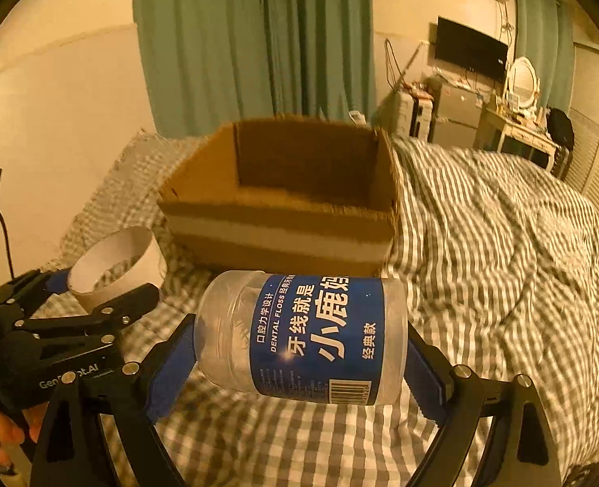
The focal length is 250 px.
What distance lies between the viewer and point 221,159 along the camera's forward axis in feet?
1.310

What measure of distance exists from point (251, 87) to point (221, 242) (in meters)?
1.807

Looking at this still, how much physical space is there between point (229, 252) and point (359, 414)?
233 mm

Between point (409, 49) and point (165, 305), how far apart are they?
8.042 ft

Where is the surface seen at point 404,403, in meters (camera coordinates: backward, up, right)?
(-0.184, -0.150, 0.099)

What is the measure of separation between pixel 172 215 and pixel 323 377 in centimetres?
25.9

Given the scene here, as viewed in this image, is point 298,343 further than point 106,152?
No

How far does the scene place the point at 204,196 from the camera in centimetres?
37.1

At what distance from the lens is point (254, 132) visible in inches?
16.32

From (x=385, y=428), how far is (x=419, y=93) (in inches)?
82.80

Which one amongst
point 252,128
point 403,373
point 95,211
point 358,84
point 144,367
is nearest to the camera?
point 144,367

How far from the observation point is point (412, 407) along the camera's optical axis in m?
0.179

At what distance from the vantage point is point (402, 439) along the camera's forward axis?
0.153 meters

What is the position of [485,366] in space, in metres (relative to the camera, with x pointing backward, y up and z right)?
(-0.195, -0.136, 0.209)

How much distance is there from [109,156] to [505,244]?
1.069m

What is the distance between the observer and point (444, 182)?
468 millimetres

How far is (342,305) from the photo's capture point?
3.59 inches

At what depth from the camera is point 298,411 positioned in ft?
0.602

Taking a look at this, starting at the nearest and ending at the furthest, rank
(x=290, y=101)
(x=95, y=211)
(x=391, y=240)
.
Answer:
(x=391, y=240) < (x=95, y=211) < (x=290, y=101)

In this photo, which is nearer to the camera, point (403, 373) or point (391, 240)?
point (403, 373)

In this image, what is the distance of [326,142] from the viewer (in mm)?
405

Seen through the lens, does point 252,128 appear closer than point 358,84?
Yes

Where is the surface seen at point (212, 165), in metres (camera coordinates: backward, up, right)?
(-0.373, 0.127, -0.141)
